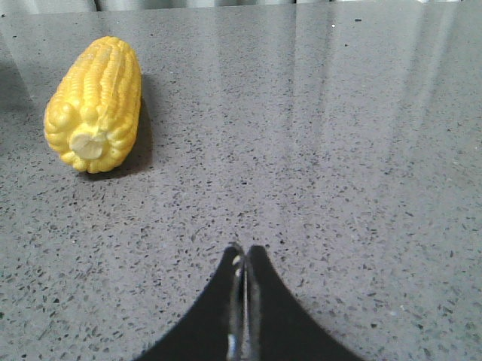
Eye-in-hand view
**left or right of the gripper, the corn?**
Left.

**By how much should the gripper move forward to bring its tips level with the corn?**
Approximately 104 millimetres.

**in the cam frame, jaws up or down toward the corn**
Up.

